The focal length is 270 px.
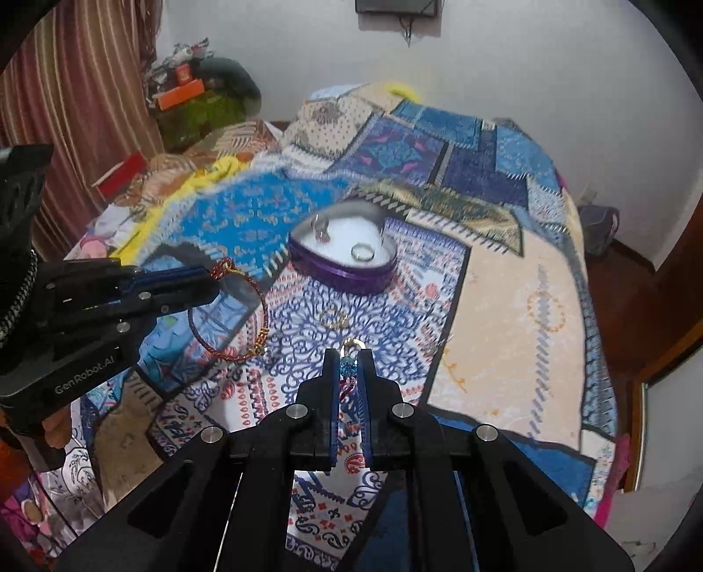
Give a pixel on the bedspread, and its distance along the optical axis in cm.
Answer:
(505,308), 23.8 cm

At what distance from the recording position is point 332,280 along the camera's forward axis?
0.788 feet

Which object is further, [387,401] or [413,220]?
[413,220]

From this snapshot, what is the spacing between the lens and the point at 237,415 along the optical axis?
0.171 meters

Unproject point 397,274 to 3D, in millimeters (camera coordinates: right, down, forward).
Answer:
(54, -16, 264)

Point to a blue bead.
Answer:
(347, 366)

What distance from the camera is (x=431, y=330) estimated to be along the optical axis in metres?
0.225

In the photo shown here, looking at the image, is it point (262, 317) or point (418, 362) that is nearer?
point (418, 362)

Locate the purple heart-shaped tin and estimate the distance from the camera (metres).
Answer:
[342,273], 0.230 metres

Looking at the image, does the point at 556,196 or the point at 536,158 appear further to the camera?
the point at 536,158

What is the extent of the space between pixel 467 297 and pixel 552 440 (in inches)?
6.32

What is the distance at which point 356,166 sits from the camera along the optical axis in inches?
19.50

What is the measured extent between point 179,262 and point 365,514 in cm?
28.9

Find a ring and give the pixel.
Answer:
(363,252)

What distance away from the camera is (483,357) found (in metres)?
0.207

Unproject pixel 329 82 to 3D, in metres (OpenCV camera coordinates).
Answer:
(-0.074, -1.179, 1.206)

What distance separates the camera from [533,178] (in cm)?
48.3

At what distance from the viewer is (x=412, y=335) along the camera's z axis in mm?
221

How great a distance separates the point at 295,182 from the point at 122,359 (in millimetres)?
415

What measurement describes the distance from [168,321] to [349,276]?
17.7 cm

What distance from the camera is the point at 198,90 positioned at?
106.2cm
